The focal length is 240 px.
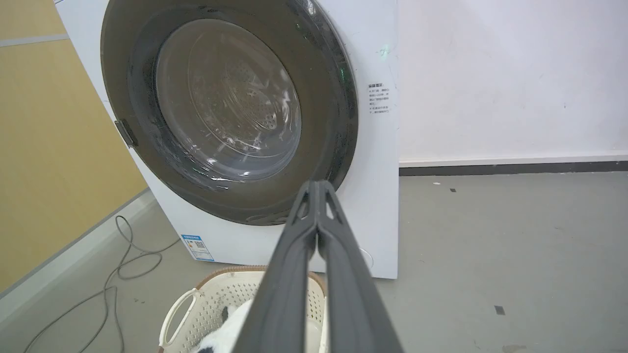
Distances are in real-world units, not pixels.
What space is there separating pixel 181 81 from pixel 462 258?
802mm

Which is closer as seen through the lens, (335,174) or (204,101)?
(335,174)

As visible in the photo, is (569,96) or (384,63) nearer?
(384,63)

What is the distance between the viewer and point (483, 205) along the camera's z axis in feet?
2.582

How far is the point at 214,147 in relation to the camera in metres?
0.558

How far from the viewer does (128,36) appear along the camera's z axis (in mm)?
387

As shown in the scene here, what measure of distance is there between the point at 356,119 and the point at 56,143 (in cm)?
112.3

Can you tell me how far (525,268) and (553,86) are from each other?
58.5cm

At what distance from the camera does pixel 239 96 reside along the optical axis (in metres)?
0.475

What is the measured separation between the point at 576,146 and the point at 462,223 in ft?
1.730

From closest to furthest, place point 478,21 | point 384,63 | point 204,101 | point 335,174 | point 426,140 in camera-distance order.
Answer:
point 384,63
point 335,174
point 204,101
point 478,21
point 426,140

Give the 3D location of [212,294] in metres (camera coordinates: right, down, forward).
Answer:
(-0.232, 0.277, 0.546)

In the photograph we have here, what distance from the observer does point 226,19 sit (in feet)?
1.180

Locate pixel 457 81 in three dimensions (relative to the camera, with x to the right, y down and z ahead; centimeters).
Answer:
(47.3, -30.8, 77.3)

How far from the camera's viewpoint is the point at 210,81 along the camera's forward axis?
0.467 metres

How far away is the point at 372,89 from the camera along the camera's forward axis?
14.41 inches

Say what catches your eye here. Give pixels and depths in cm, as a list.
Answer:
- door (230, 113): 50.3 cm

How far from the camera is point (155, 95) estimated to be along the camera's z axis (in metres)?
0.476
